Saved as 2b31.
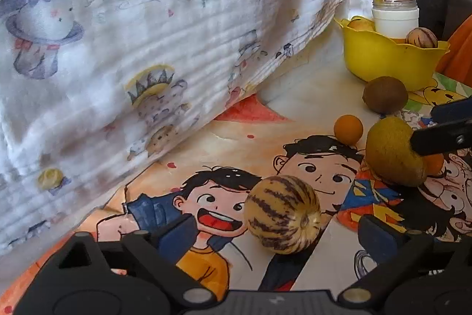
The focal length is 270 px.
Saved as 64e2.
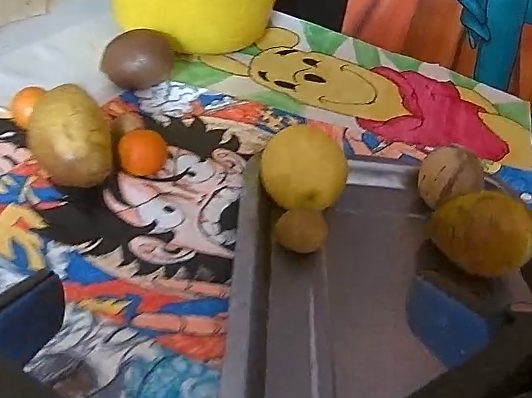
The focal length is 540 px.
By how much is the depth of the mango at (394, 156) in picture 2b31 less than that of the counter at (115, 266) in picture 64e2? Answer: 56mm
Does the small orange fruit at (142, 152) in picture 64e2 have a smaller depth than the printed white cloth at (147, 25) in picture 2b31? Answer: No
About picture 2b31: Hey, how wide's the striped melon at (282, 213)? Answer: 46mm
